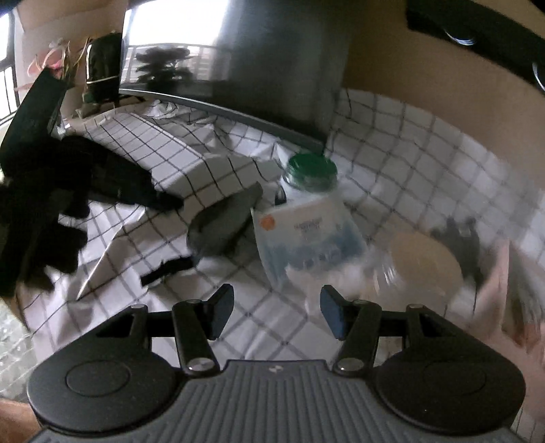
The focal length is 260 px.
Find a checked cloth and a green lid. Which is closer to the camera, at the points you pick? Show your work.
Checked cloth: pixel (408, 163), depth: about 34.6 cm
Green lid: pixel (312, 170), depth: about 30.6 cm
Depths: 30.6 < 34.6
Answer: green lid
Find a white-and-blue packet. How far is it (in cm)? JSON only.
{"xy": [306, 234], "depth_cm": 28.2}
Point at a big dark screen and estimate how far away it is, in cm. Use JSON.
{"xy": [255, 68], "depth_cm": 32.5}
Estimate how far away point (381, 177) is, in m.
0.355
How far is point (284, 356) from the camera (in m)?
0.214
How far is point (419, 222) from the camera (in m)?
0.341
